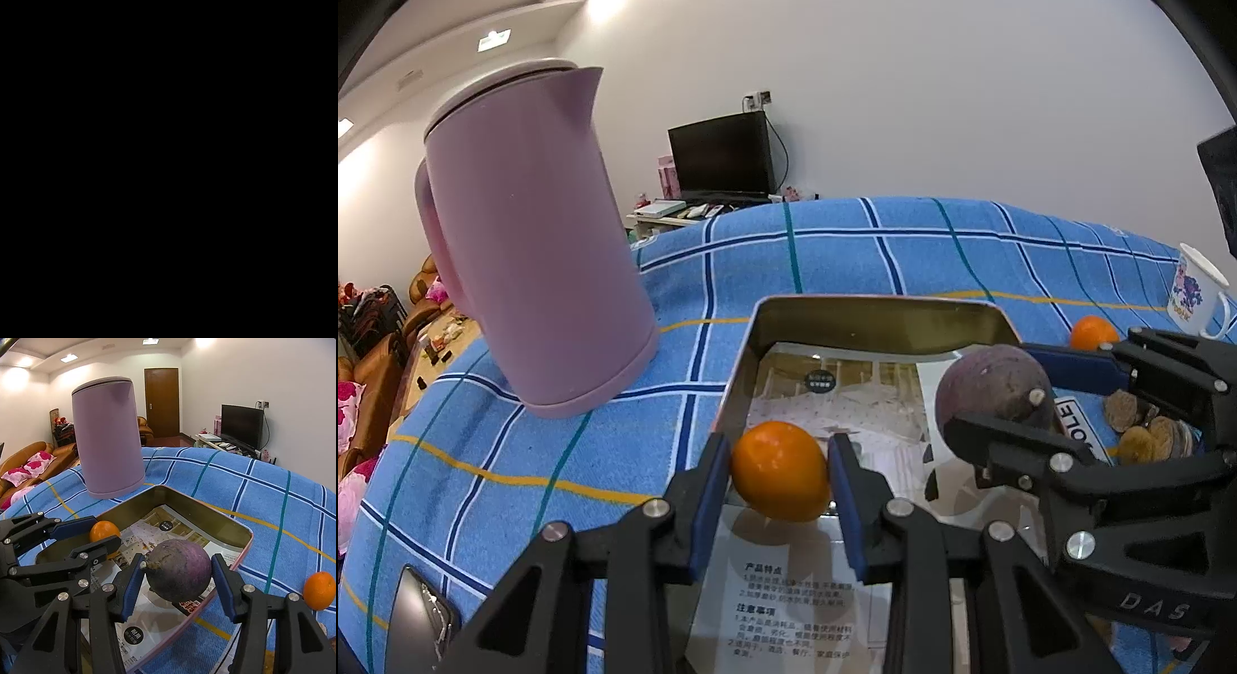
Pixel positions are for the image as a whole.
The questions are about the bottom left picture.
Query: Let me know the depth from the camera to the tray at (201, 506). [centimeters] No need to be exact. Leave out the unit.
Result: 19
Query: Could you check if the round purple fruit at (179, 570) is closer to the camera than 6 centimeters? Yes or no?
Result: no
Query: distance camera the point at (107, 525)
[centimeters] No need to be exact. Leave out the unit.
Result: 16
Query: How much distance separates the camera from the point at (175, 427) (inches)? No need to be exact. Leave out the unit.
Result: 156
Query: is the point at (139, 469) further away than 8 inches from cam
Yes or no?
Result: yes
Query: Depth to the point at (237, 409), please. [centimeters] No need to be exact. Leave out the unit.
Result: 146
